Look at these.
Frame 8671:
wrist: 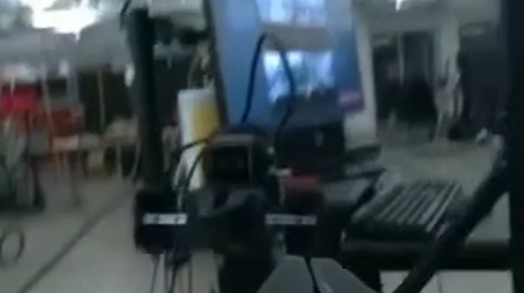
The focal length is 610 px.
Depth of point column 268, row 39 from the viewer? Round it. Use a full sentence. The range from the camera to point column 268, row 39 is 1.2 m.
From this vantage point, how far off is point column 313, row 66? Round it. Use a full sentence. By my estimate, point column 313, row 66 is 1.4 m from the camera.
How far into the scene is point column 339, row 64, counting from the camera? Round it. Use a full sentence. The distance between the camera and point column 339, row 64 comes out to 1.5 m.
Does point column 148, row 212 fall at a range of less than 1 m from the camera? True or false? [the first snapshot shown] true
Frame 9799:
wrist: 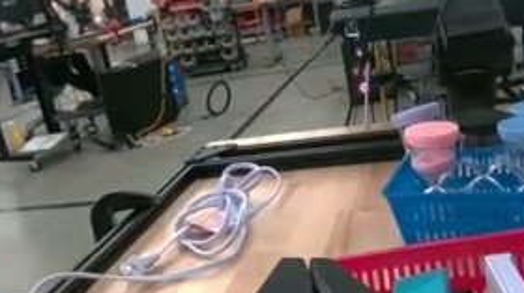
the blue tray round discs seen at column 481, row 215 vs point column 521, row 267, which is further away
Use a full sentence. Depth comparison of the blue tray round discs seen at column 481, row 215 and point column 521, row 267: the farther is the blue tray round discs seen at column 481, row 215.
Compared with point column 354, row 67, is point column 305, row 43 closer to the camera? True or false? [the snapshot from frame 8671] true
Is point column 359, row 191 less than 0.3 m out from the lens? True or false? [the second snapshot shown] false
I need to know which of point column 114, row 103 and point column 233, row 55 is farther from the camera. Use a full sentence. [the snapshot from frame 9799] Looking at point column 114, row 103 and point column 233, row 55, the one further back is point column 233, row 55.
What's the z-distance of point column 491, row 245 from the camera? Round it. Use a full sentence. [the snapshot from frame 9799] Relative to the camera, point column 491, row 245 sits at a depth of 0.4 m.
